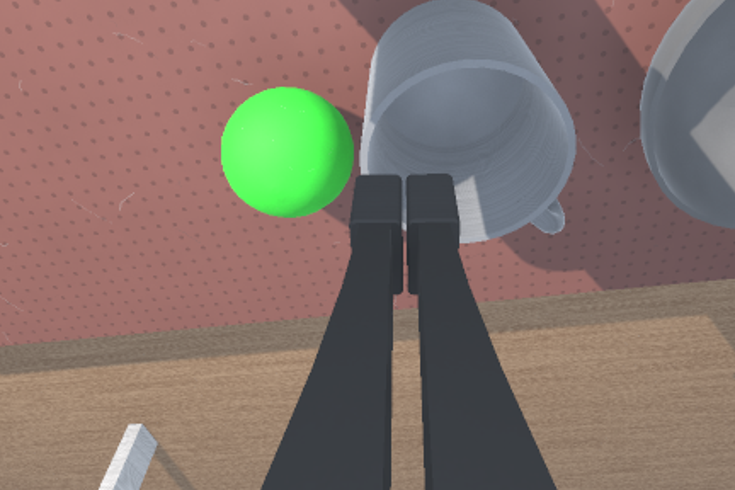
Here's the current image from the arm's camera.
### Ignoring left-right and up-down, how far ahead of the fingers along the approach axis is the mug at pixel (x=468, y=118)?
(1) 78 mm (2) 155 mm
2

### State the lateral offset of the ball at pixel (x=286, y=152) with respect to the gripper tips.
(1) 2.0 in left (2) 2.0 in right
1

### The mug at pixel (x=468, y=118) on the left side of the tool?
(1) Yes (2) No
2

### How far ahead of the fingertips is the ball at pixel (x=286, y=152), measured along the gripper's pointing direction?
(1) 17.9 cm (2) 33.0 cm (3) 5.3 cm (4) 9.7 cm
4

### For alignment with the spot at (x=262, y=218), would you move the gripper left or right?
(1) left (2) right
1

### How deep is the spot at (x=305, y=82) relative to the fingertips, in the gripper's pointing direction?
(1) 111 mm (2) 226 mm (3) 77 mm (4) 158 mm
4

